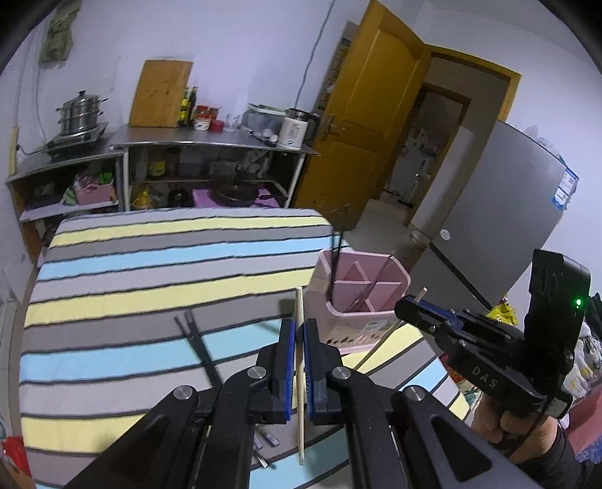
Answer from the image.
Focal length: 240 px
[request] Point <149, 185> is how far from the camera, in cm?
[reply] 130.2 cm
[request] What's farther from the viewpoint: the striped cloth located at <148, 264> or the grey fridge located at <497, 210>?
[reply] the grey fridge
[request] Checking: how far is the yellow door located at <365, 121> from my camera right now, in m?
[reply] 1.541 m
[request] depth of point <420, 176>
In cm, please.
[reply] 361.5 cm
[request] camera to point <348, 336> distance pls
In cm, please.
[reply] 33.7 cm
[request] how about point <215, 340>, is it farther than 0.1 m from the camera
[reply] yes
